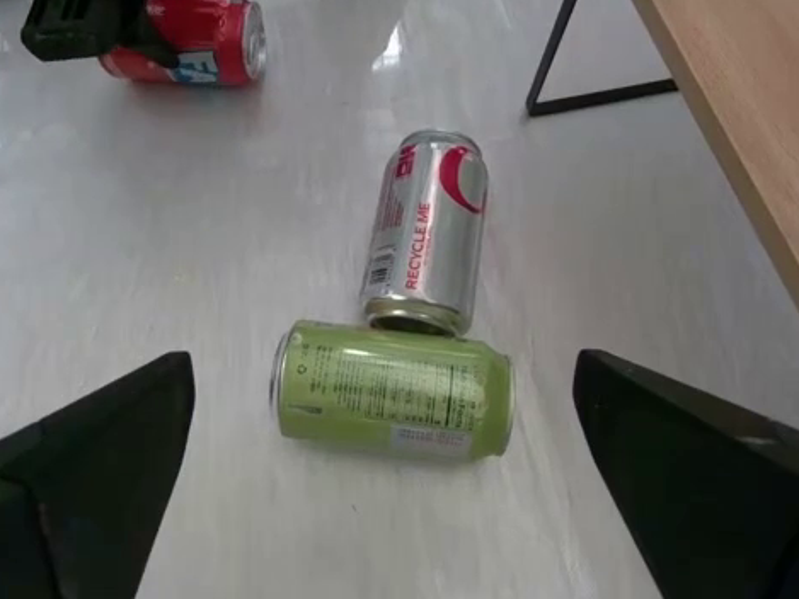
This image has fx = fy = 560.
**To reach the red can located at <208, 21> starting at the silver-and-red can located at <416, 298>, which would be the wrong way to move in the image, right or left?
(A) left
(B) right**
B

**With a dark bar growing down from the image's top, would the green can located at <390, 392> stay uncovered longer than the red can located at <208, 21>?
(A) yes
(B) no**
A

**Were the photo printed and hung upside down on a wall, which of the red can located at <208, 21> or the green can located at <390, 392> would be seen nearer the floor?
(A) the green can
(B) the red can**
B

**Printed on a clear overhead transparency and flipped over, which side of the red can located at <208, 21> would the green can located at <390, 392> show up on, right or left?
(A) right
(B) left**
B

